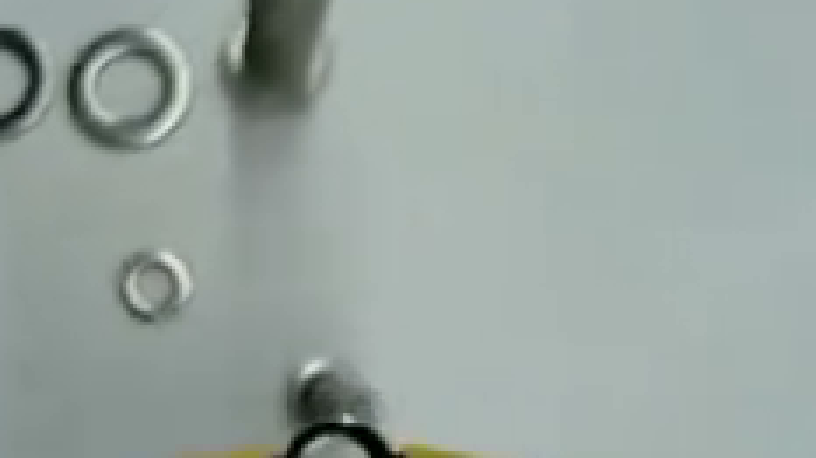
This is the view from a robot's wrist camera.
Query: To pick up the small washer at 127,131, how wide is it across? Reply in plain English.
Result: I'd estimate 3.5 cm.
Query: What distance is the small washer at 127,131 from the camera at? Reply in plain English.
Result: Around 20.6 cm.
